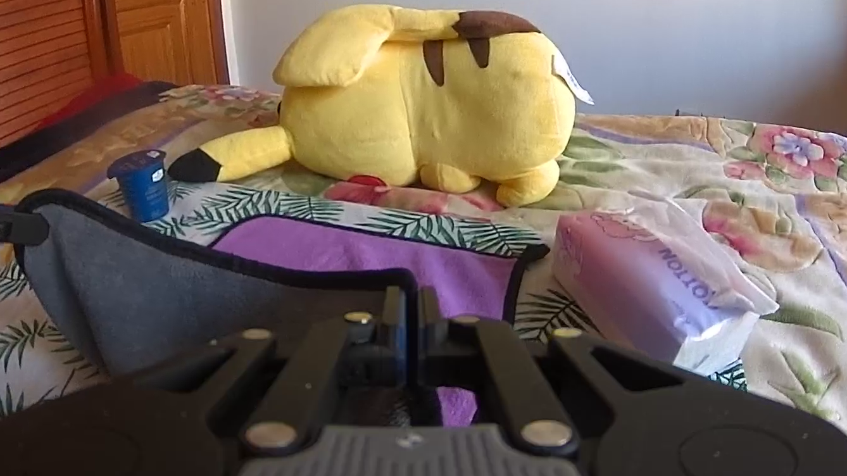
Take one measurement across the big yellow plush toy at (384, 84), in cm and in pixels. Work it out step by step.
Physical span ≈ 20.9 cm
Edges: (377, 177), (390, 6)
Span in the image = √((390 − 377)² + (177 − 6)²) = 171 px
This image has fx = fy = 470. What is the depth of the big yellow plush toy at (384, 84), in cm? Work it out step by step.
Distance = focal length × physical span ÷ span in the image = 470 × 20.9 ÷ 171 = 57.4 cm
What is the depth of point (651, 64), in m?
1.291
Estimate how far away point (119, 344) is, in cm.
18.1
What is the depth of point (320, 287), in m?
0.157
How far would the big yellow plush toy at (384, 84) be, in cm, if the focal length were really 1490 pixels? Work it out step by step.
Distance = focal length × physical span ÷ span in the image = 1490 × 20.9 ÷ 171 = 182.1 cm
